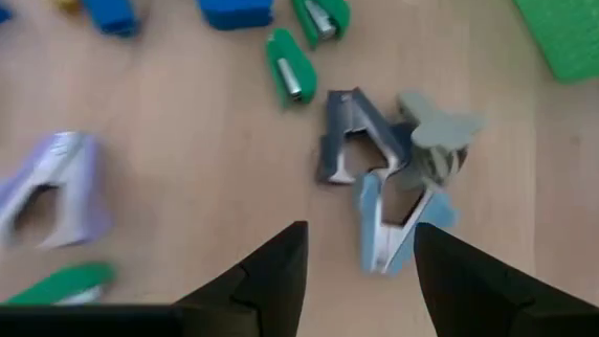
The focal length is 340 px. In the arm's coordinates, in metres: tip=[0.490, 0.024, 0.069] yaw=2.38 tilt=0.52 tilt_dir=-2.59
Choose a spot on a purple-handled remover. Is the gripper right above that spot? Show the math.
Purple-handled remover: at (59, 166)
Going straight down, the gripper lands at: (332, 236)
Gap right in the image: about -0.129 m
Gap up in the image: about 0.031 m
Image right, in the arm's axes = (cos(yaw), sin(yaw)) = (cos(2.38), sin(2.38)) = (-0.724, 0.690)
Image up, in the arm's axes = (-sin(yaw), cos(yaw)) = (-0.690, -0.724)
Move = gap right * image right + gap up * image up = -0.129 * (-0.724, 0.690) + 0.031 * (-0.690, -0.724) = (0.072, -0.111) m
Target = tip + move = (0.490, 0.024) + (0.072, -0.111) = (0.562, -0.087) m
Length of the move = sqrt(0.072^2 + (-0.111)^2) = 0.132 m
Lined up (within 0.02 m)? 0.132 >= 0.02, so no
